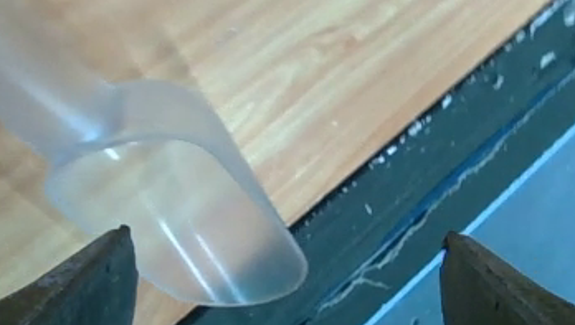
[request] What's the extra depth of the surface at 294,248 beyond the surface at 476,266, in m?
[reply] The surface at 294,248 is 0.241 meters farther back.
[request] Let me know the depth of the surface at 131,116. I need it in m.
[reply] Estimated at 0.261 meters.
[request] The surface at 400,230 and the surface at 517,296: which is further from the camera?
[reply] The surface at 400,230 is the farther one.
[request] Range to the surface at 418,170, in m?
[reply] Approximately 0.402 meters.
[request] How far are the surface at 131,116 and the surface at 418,170 from each other, in m?
[reply] It comes to 0.193 meters.
